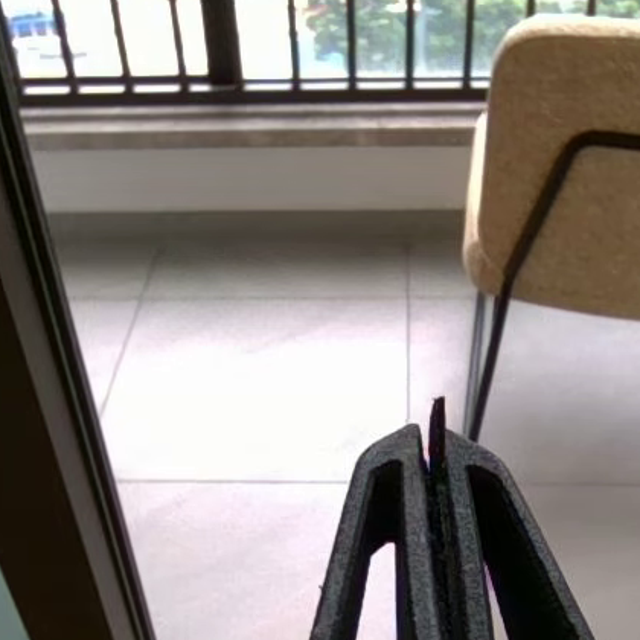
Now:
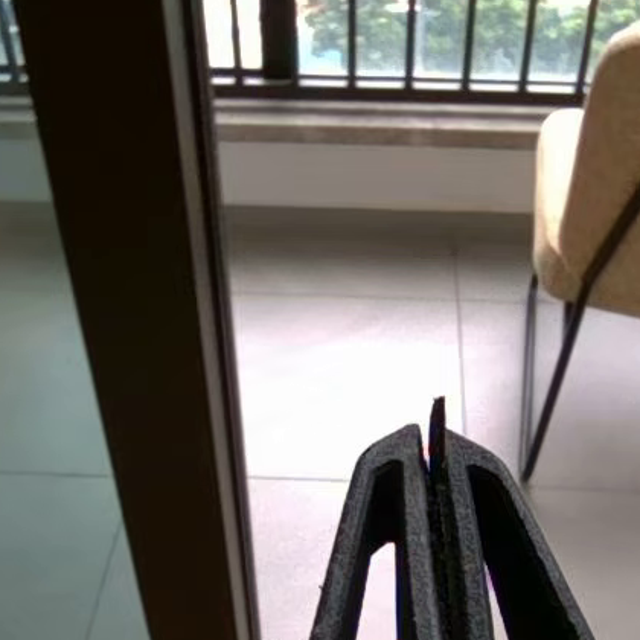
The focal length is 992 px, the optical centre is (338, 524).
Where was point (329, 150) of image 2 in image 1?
[276, 153]
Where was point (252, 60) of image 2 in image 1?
[197, 67]
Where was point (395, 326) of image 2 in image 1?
[342, 326]
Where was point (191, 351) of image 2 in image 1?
[8, 358]
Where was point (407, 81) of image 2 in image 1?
[351, 82]
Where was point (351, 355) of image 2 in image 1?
[297, 357]
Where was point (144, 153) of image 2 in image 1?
out of view
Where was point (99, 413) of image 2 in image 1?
out of view
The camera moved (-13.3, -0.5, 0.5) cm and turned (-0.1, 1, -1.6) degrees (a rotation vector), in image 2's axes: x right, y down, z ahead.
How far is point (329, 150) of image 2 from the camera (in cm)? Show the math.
Same point in image 1: (276, 153)
Lens distortion: small
Corrected for the turn = (276, 153) rotated by (0.1, -1, 1.6) degrees = (269, 149)
Parallax in x = 269 − 329 = -60 px
Pixels from centre = 269 − 338 = -69 px
Depth = (focal length × move right − pixels from centre × move ahead) ÷ parallax = (992 × (-13.3) − (-69) × 0.5) ÷ (-60) = (-13193.6 − (-34.5)) ÷ (-60) = -13159.1 ÷ (-60) = 219.3 cm
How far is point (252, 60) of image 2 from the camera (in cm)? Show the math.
Same point in image 1: (197, 67)
Lens distortion: small
Corrected for the turn = (197, 67) rotated by (0.1, -1, 1.6) degrees = (192, 60)
Parallax in x = 192 − 252 = -60 px
Pixels from centre = 192 − 338 = -146 px
Depth = (focal length × move right − pixels from centre × move ahead) ÷ parallax = (992 × (-13.3) − (-146) × 0.5) ÷ (-60) = (-13193.6 − (-73)) ÷ (-60) = -13120.6 ÷ (-60) = 218.7 cm
